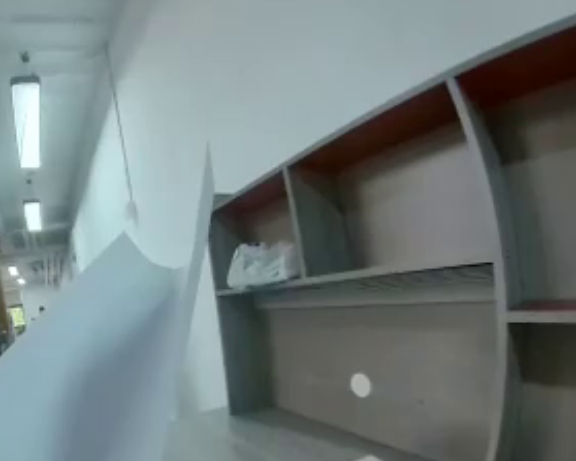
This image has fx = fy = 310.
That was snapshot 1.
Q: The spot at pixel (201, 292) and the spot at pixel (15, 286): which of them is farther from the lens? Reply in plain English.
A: The spot at pixel (15, 286) sits farther back.
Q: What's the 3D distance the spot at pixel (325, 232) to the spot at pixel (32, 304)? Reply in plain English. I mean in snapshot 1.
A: My estimate is 450 cm.
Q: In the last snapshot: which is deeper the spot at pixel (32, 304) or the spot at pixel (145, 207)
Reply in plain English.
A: My answer is the spot at pixel (32, 304).
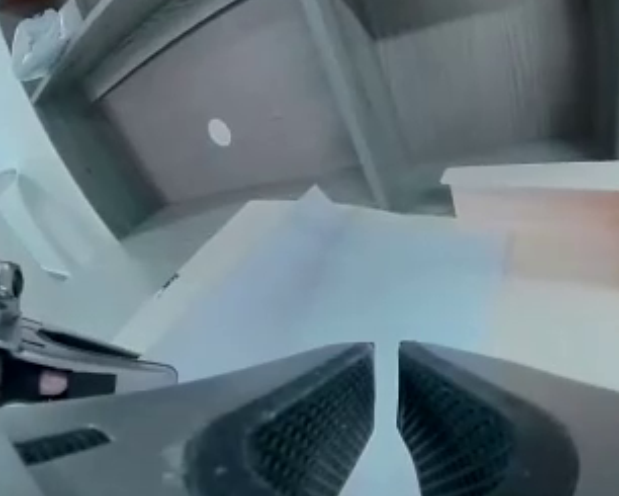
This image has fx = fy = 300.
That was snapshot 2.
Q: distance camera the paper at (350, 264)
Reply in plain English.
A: Roughly 27 cm from the viewpoint.
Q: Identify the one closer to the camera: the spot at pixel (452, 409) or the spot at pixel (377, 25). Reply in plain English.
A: That would be the spot at pixel (452, 409).
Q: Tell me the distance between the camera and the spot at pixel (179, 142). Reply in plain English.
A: The spot at pixel (179, 142) sits about 57 cm away.
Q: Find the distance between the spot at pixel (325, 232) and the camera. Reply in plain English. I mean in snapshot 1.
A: 64 cm from the camera.
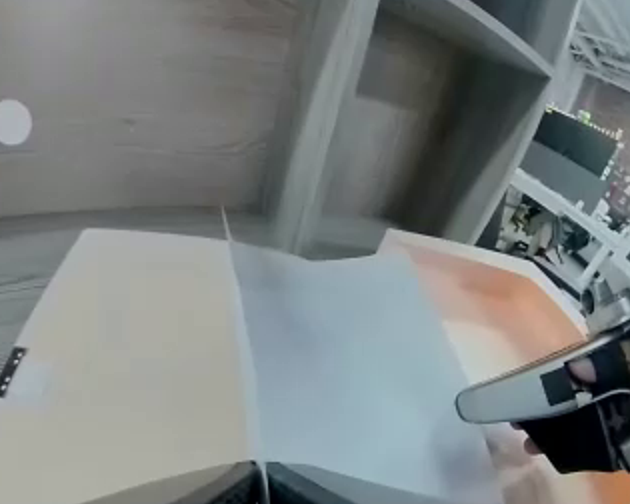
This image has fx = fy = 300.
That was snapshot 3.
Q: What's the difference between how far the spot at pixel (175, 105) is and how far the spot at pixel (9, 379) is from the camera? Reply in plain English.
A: The spot at pixel (175, 105) sits 19 cm further back.
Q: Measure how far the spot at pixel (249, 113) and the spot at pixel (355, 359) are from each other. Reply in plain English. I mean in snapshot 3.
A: It comes to 29 cm.
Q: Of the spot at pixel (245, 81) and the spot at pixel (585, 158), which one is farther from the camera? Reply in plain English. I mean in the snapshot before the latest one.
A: The spot at pixel (245, 81) is deeper.
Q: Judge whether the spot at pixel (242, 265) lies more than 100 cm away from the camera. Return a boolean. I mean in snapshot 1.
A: false
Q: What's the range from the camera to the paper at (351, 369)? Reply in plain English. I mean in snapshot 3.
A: That's 21 cm.
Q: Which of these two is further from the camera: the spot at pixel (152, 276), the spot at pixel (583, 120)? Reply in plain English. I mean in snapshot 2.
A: The spot at pixel (152, 276) is the more distant one.
